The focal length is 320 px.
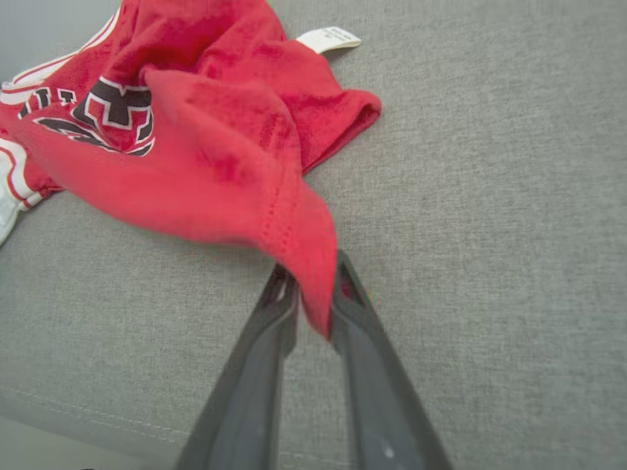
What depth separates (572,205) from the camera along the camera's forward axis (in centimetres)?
11.9

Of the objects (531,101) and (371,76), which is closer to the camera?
(531,101)

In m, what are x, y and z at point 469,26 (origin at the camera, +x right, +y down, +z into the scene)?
(0.081, -0.108, 0.166)

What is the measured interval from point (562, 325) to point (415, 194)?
0.225 ft

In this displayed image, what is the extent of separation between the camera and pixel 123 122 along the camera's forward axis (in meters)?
0.207

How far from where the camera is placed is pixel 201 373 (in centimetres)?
14.3

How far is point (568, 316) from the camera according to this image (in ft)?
0.356

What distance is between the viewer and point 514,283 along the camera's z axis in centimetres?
11.7

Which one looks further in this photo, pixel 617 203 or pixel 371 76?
pixel 371 76

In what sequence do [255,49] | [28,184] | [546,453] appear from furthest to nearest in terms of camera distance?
[28,184] → [255,49] → [546,453]

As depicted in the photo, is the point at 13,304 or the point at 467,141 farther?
the point at 13,304

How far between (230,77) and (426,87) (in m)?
0.112

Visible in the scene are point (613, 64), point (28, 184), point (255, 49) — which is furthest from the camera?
point (28, 184)

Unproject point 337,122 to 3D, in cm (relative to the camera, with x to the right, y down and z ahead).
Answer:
(1.2, -5.5, 15.8)

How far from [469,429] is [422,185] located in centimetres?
9.2

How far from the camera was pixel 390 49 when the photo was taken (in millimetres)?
176

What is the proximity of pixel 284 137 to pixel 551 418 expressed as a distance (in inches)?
5.75

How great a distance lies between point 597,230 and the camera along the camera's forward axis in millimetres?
114

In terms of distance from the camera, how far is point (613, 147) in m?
0.122

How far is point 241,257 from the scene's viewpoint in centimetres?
15.3

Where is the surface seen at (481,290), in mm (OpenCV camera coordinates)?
(61, 20, 119)

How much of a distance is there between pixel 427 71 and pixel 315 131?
63 mm

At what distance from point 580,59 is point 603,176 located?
0.198 feet
